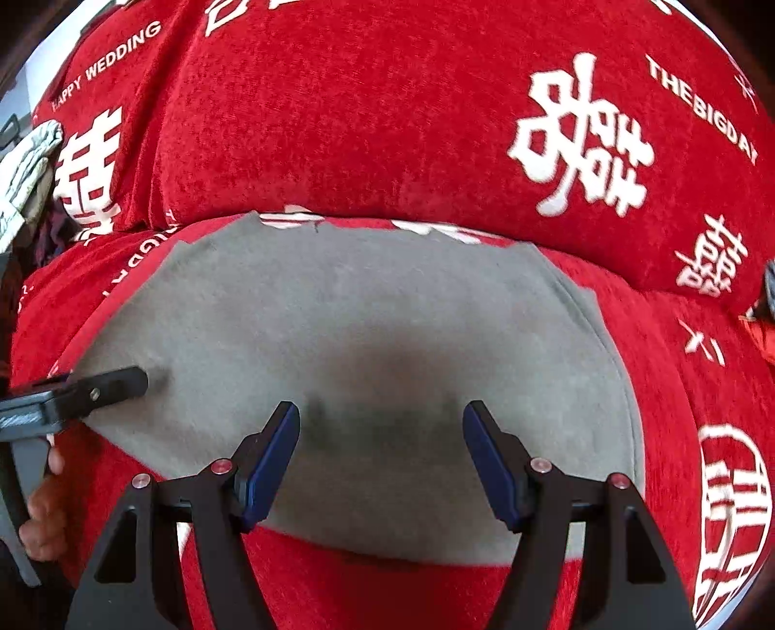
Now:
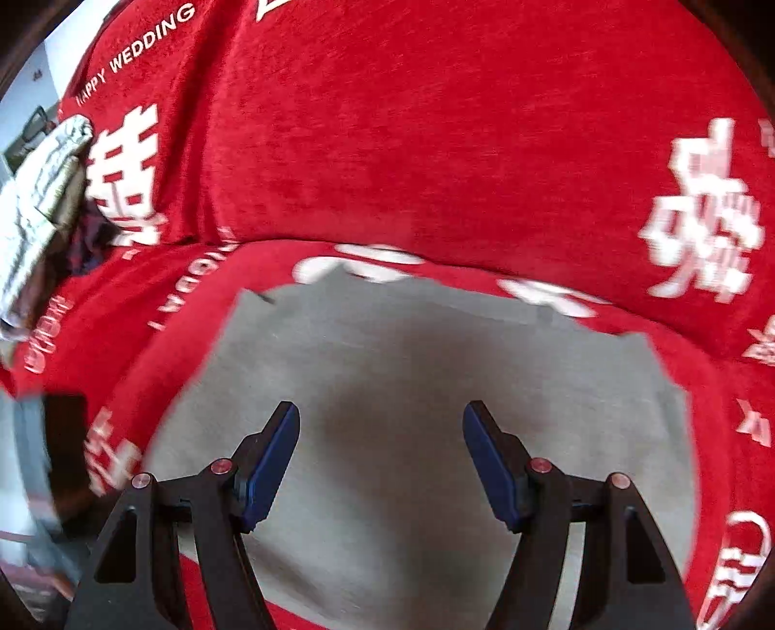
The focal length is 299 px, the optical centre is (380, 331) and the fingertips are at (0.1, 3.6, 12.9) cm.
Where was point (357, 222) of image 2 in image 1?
[268, 184]
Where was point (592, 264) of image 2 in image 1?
[472, 191]
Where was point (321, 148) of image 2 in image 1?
[243, 127]
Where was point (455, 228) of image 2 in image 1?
[344, 177]
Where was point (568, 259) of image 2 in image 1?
[449, 190]
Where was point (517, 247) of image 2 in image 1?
[400, 187]
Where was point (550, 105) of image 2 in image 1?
[411, 65]
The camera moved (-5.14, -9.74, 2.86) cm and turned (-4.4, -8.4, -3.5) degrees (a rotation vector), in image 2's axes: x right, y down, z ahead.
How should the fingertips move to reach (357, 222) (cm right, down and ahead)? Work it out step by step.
Same point in image 1: (268, 184)
Lens distortion: too large to triangulate
Depth by eye: about 28.9 cm
Right of the camera: about -2.3 cm
Down from the camera: about -11.0 cm
From the fingertips = (right, down, depth) - fingertips = (-2.3, -11.0, 28.9) - (0.1, 3.6, 12.9) = (-2.4, -14.6, 16.0) cm
Between the fingers? no
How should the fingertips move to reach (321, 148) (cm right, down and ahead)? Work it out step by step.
Same point in image 1: (243, 127)
Lens distortion: too large to triangulate
Depth by eye: about 23.0 cm
Right of the camera: about -5.3 cm
Down from the camera: about -16.6 cm
From the fingertips = (right, down, depth) - fingertips = (-5.3, -16.6, 23.0) - (0.1, 3.6, 12.9) = (-5.4, -20.2, 10.1) cm
Between the fingers? no
